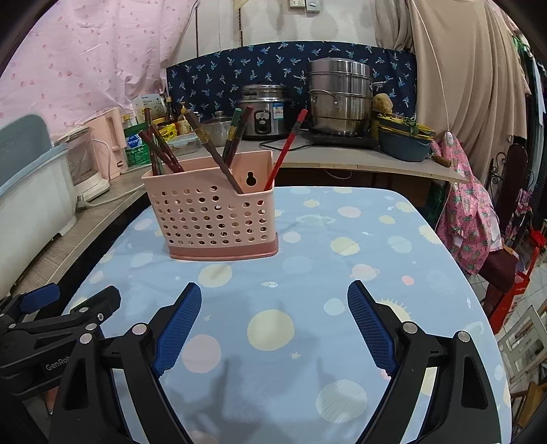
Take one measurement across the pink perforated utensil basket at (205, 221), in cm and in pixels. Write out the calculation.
Physical span ~ 16.0 cm
Opposite edges: (206, 156), (215, 260)
Span in pixels = sqrt((215 - 206)**2 + (260 - 156)**2) = 104 px
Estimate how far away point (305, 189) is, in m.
0.52
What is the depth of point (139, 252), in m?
0.34
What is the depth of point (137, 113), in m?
0.82
